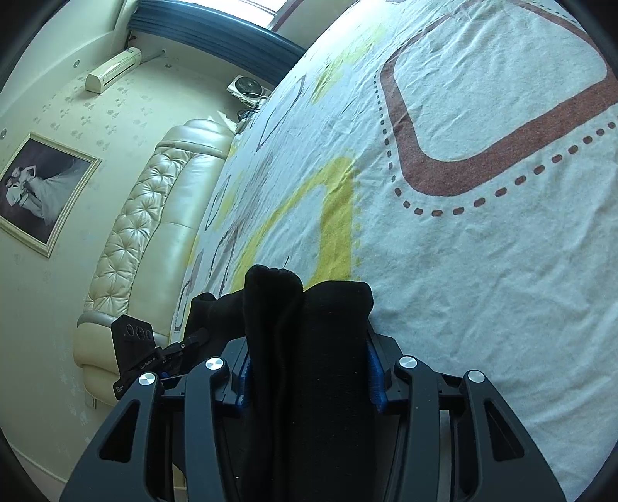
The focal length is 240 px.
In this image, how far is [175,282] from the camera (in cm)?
105.0

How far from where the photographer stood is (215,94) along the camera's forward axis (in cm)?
200.8

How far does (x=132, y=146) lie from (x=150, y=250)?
109.9 centimetres

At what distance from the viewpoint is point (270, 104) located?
934 millimetres

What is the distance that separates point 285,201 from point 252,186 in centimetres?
24.3

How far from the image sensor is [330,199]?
0.197 m

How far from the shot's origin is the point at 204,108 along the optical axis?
1.873 meters

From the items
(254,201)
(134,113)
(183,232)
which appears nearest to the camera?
(254,201)

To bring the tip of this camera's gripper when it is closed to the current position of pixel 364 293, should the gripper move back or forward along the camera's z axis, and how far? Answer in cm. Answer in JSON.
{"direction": "back", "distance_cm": 2.0}

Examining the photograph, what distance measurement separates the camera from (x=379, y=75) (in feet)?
0.661

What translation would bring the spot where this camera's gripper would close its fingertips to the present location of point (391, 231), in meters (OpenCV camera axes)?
(0.045, -0.053, 0.002)

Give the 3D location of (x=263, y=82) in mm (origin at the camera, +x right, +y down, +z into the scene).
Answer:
(-568, -2050, 2159)

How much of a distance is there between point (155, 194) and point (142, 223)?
8.55 inches

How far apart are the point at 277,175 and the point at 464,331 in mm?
340

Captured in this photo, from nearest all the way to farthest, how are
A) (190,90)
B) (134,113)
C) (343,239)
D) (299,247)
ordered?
1. (343,239)
2. (299,247)
3. (134,113)
4. (190,90)

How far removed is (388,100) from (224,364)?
0.229 m

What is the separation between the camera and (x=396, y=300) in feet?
0.371

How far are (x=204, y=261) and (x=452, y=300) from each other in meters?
0.784

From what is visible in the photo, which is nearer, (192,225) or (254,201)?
(254,201)

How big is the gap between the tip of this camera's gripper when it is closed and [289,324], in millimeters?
29

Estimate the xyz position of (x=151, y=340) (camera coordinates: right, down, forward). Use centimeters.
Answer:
(-25.3, 12.7, 29.4)

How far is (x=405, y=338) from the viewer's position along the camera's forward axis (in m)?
0.101

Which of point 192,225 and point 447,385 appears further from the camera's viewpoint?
point 192,225

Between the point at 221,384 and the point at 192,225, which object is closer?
the point at 221,384

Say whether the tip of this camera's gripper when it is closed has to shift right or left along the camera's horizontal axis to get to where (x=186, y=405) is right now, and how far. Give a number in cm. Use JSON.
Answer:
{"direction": "left", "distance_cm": 3.9}

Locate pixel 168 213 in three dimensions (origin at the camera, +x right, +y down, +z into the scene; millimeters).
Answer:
(-827, -264, 1171)

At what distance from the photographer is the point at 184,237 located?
1154mm
